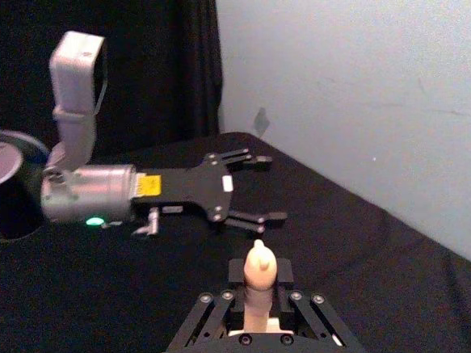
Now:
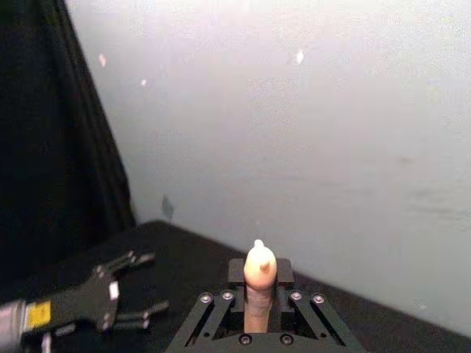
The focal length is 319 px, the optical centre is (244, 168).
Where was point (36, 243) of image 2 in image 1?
[126, 125]
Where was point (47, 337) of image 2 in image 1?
[154, 210]
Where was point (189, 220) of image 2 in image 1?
[283, 139]
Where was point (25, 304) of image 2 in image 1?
[135, 171]
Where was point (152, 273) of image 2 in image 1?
[239, 182]
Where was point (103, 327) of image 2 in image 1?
[215, 219]
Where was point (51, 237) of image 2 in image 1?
[140, 122]
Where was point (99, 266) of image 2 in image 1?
[212, 154]
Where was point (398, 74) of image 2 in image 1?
out of view
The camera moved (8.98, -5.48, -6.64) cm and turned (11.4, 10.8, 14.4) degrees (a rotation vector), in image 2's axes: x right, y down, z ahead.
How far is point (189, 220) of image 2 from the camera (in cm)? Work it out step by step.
Match in image 1: (283, 139)
Lens distortion: small
Corrected for the turn = (283, 139) rotated by (-11.4, -10.8, -14.4) degrees = (223, 201)
Shift in x = 223 - 189 = 34 px
Pixels from centre = 223 - 244 = -21 px
Depth = (focal length * move right - pixels from centre * move ahead) / shift = (319 * 8.98 - (-21) * (-6.64)) / 34 = (2864.62 - 139.44) / 34 = 2725.18 / 34 = 80.2 cm
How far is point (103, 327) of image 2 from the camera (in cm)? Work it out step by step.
Match in image 1: (215, 219)
Lens distortion: small
Corrected for the turn = (215, 219) rotated by (-11.4, -10.8, -14.4) degrees = (173, 304)
Shift in x = 173 - 103 = 70 px
Pixels from centre = 173 - 244 = -71 px
Depth = (focal length * move right - pixels from centre * move ahead) / shift = (319 * 8.98 - (-71) * (-6.64)) / 70 = (2864.62 - 471.44) / 70 = 2393.18 / 70 = 34.2 cm
